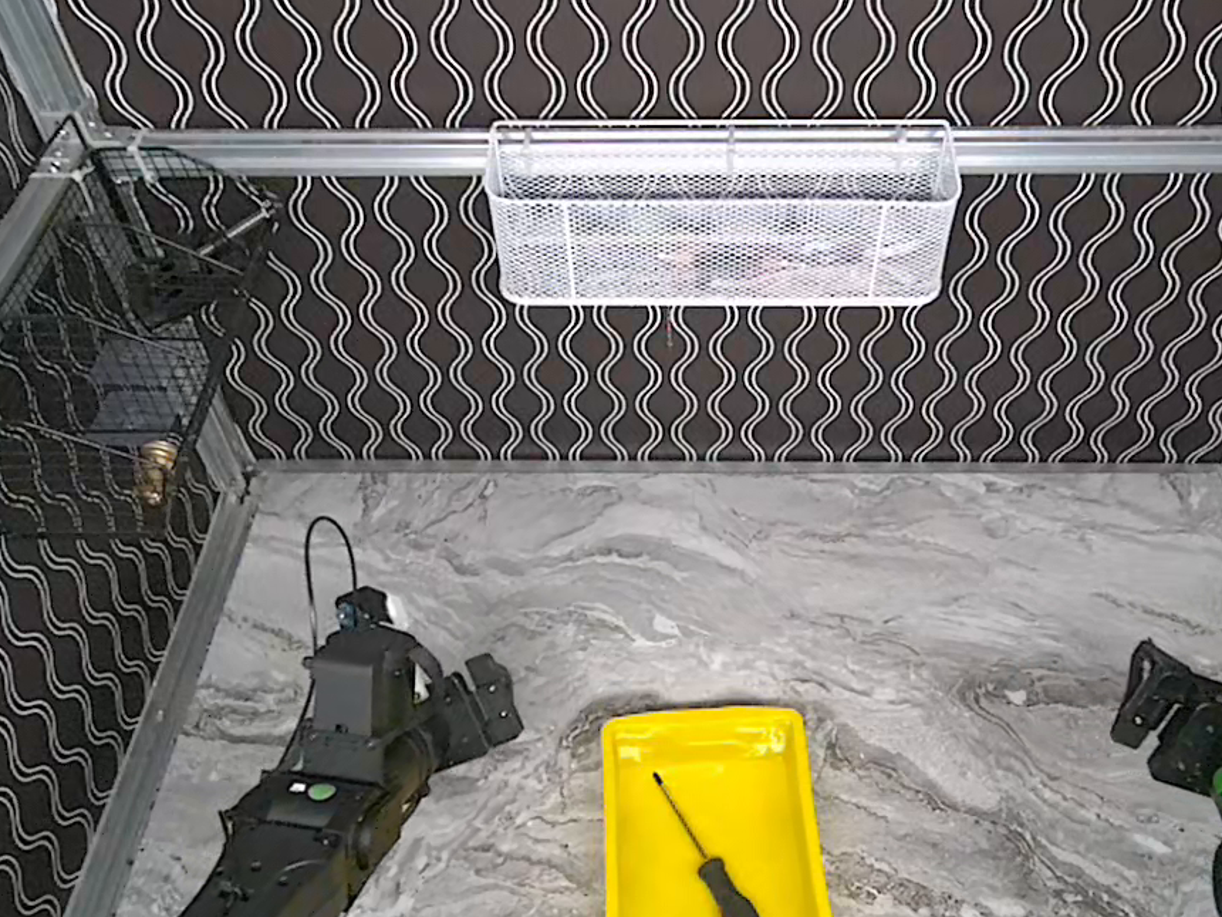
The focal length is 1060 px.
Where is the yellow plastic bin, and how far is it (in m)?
(743, 784), 0.965 m
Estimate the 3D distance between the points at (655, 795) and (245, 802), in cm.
41.2
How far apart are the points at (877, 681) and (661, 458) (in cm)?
39.7
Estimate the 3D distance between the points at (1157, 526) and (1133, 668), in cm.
53.8
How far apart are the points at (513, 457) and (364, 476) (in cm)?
17.3
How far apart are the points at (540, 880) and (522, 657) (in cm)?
23.6
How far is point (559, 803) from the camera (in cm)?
96.7
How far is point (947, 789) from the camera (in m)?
0.975
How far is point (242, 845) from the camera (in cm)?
57.9
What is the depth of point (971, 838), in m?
0.947
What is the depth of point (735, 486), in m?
1.220
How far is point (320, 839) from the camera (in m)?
0.588
